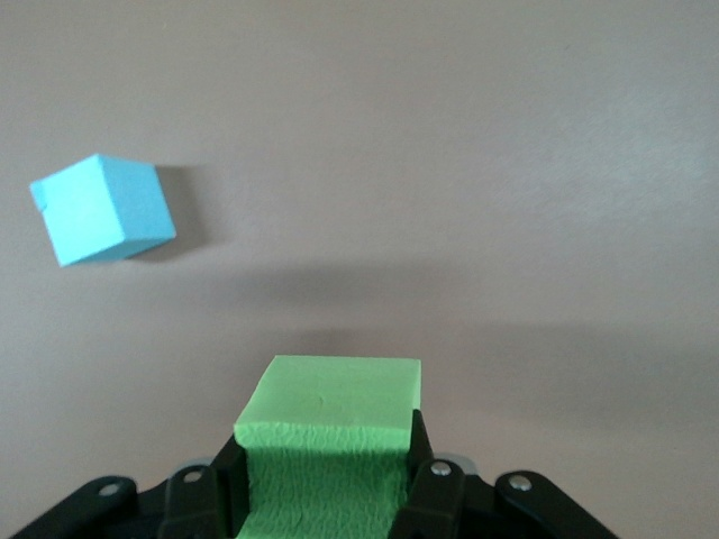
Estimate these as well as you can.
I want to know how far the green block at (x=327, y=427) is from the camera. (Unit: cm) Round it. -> It's about 12 centimeters away.
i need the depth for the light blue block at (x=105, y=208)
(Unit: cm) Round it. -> About 29 centimeters.
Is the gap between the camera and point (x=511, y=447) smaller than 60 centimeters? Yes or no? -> yes
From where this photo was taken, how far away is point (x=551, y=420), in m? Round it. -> About 0.30 meters from the camera.
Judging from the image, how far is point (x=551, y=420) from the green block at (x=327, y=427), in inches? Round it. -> Approximately 9 inches.
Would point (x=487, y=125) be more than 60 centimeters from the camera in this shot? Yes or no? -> no
